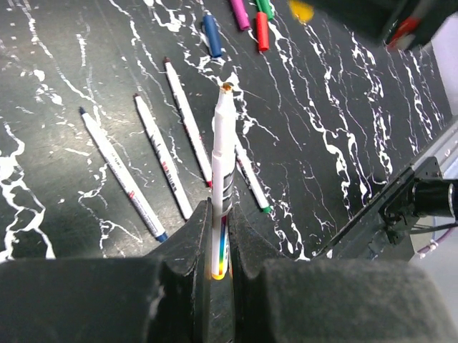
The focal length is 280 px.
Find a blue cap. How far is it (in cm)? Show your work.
Pixel: (212, 32)
Edge pixels: (207, 15), (217, 56)
Size in the image = sqrt((217 - 207)^2 + (56 - 15)^2) = 42 px
True size: about 4.3 cm
Depth = focal length * true size / size in the image = 280 * 4.3 / 42 = 28.7 cm
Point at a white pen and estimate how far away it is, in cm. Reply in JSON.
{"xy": [109, 153], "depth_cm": 23.5}
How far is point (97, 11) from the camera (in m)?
0.244
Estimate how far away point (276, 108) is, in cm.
34.0
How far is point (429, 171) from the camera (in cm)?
50.8
